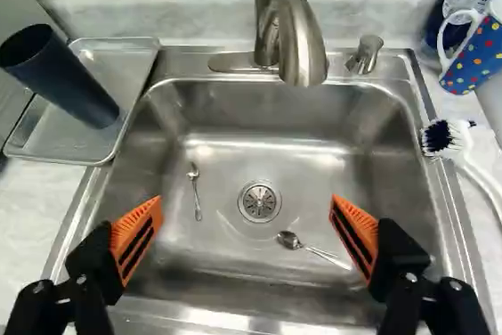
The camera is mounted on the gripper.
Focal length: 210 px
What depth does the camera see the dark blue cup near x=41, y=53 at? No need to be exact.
Around 28 cm
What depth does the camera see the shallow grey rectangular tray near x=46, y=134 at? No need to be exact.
Around 43 cm
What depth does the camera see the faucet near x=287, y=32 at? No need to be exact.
Around 22 cm
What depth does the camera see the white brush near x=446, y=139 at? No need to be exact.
Around 31 cm
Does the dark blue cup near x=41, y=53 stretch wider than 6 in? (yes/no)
No
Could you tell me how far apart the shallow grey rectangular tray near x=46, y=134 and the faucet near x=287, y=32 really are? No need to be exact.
Around 50 cm
